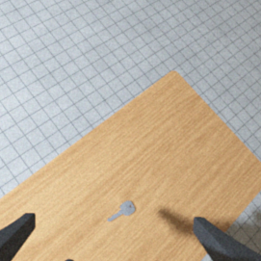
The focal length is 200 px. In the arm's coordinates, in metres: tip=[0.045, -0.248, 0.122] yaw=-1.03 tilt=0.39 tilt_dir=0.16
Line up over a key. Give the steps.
Key: at (123, 210)
Spot straight below the gripper: (97, 207)
Error right in the image ≈ 0.040 m
Error up in the image ≈ -0.004 m
Image right, in the arm's axes = (cos(yaw), sin(yaw)) = (cos(-1.03), sin(-1.03)) = (0.515, -0.857)
Image up, in the arm's axes = (-sin(yaw), cos(yaw)) = (0.857, 0.515)
Move = error right × image right + error up × image up = 0.040 × (0.515, -0.857) + (-0.004) × (0.857, 0.515) = (0.017, -0.036) m
Goal = tip + move = (0.045, -0.248) + (0.017, -0.036) = (0.062, -0.284) m
Distance to move = √(0.017² + (-0.036)²) = 0.040 m
Lined up before the move (within 0.02 m)? 0.040 ≥ 0.02, so no
